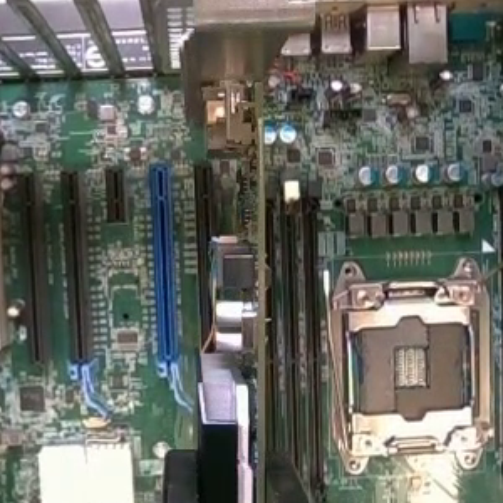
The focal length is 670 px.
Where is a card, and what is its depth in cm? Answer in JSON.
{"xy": [223, 497], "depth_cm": 13.6}
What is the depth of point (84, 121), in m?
0.307
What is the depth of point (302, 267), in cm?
30.9
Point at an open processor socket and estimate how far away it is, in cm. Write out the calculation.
Position in the image: (408, 364)
Endpoints: (409, 280), (414, 453)
Span in pixels = sqrt((414 - 409)^2 + (453 - 280)^2) = 173 px
Physical span: about 8.3 cm
Distance from the camera = focal length * physical span / span in pixels = 670 * 8.3 / 173 = 32.1 cm
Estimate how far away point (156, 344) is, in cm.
31.4
